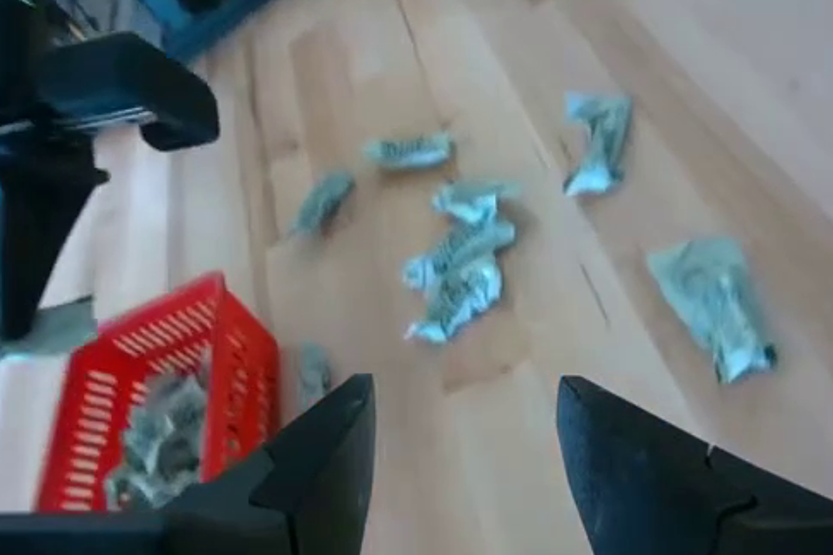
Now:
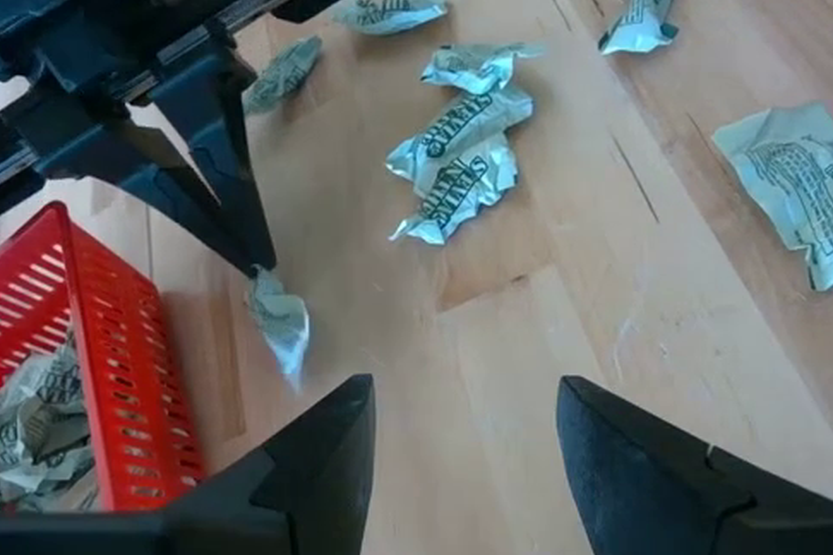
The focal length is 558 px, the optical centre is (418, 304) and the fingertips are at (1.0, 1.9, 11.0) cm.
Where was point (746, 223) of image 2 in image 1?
[672, 328]
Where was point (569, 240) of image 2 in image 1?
[542, 340]
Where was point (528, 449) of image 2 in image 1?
[509, 505]
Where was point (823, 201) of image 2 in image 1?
[725, 313]
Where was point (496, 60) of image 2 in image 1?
[484, 197]
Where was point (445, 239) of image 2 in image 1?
[447, 338]
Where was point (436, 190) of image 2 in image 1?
[440, 298]
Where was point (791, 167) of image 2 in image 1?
[701, 286]
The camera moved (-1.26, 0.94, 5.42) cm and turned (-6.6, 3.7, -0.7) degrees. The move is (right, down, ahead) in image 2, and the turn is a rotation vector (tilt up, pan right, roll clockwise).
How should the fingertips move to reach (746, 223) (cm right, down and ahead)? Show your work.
In image 1: (672, 328)
Lens distortion: small
Corrected for the turn = (672, 328) rotated by (6.6, -3.7, 0.7) degrees = (630, 267)
Parallax in x = 630 − 746 = -116 px
Pixels from centre = 630 − 418 = 212 px
Depth = (focal length × move right − pixels from centre × move ahead) / parallax = (558 × (-1.26) − 212 × 5.42) / (-116) = (-703.08 − 1149.04) / (-116) = -1852.12 / (-116) = 16.0 cm
Right of the camera ≈ 9.6 cm
Down from the camera ≈ -2.3 cm
From the fingertips = (right, down, depth) − fingertips = (9.6, -2.3, 16.0) − (1.0, 1.9, 11.0) = (8.6, -4.2, 5.0) cm
If I closed now, would that point be between the fingertips? no
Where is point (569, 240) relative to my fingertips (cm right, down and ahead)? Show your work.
In image 1: (542, 340)
Lens distortion: small
Corrected for the turn = (542, 340) rotated by (6.6, -3.7, 0.7) degrees = (504, 277)
Parallax in x = 504 − 569 = -65 px
Pixels from centre = 504 − 418 = 86 px
Depth = (focal length × move right − pixels from centre × move ahead) / parallax = (558 × (-1.26) − 86 × 5.42) / (-65) = (-703.08 − 466.12) / (-65) = -1169.2 / (-65) = 18.0 cm
Right of the camera = (x − centre x) × depth / focal length = (569 − 418) × 18.0 / 558 = 4.9 cm
Down from the camera = (y − centre y) × depth / focal length = (240 − 304) × 18.0 / 558 = -2.1 cm
From the fingertips = (right, down, depth) − fingertips = (4.9, -2.1, 18.0) − (1.0, 1.9, 11.0) = (3.9, -4.0, 7.0) cm
If I closed now, would that point be between the fingertips? no
